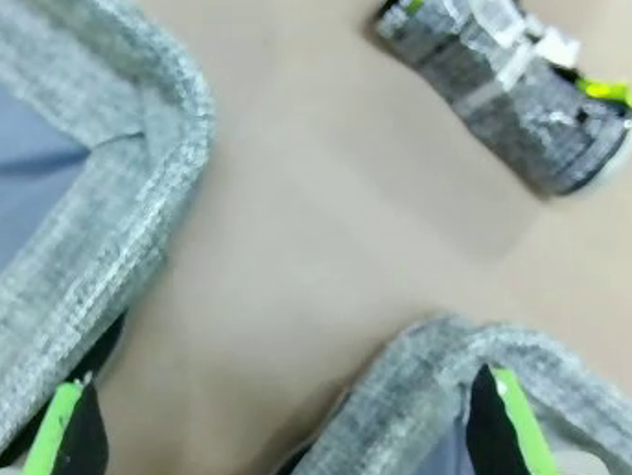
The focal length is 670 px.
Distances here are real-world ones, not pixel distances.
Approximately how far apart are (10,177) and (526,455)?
19.4cm

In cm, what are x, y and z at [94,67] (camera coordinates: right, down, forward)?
(-8.2, -6.4, 23.6)

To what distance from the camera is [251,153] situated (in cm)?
24.9

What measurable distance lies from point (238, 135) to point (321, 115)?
0.03m

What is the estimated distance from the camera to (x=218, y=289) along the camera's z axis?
0.24 m

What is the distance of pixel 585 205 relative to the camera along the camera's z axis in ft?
0.92

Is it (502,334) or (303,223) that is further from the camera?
(303,223)

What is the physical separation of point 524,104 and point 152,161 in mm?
136

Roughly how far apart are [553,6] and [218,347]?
214 millimetres

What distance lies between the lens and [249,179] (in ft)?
0.81

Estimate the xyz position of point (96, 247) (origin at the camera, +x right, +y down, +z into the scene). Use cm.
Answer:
(-7.5, 0.4, 22.3)

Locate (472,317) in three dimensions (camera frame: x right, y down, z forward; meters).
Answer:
(0.063, 0.032, 0.262)

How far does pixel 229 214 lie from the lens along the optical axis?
24.4cm

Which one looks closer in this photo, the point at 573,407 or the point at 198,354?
the point at 573,407

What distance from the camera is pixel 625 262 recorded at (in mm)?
282

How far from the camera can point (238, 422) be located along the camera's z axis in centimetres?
23.7

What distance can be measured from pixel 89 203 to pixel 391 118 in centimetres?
12.1

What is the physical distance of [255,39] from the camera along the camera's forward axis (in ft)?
0.83

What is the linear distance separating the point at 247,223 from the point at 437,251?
0.07 m

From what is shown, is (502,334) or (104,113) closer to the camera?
(502,334)

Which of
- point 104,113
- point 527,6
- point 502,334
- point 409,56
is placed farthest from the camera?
point 527,6

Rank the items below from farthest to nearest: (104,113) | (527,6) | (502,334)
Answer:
(527,6), (104,113), (502,334)

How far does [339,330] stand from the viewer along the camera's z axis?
0.25 m
